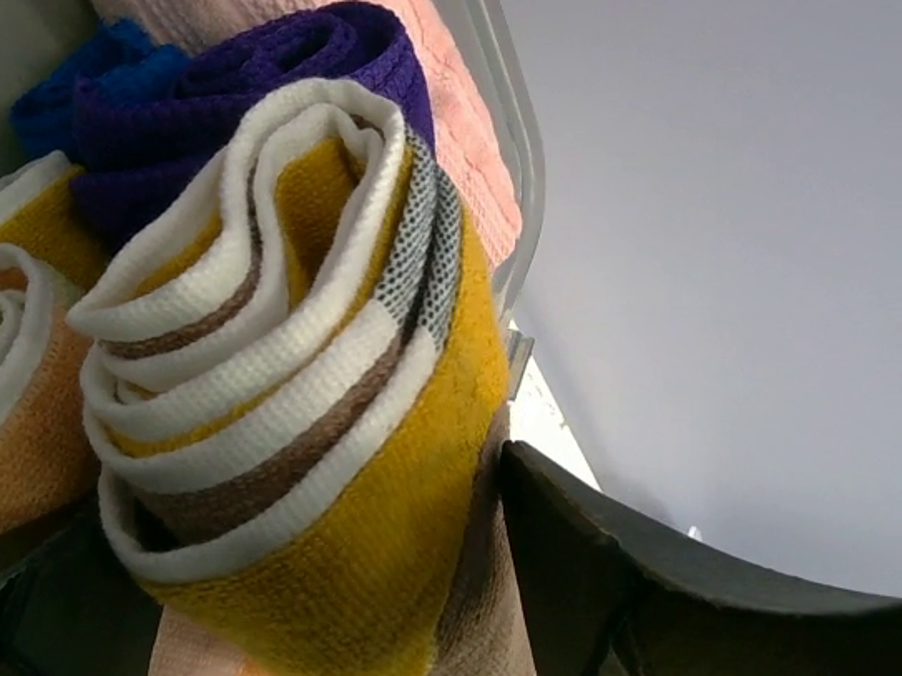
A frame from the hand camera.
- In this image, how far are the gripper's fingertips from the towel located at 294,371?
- 67 mm
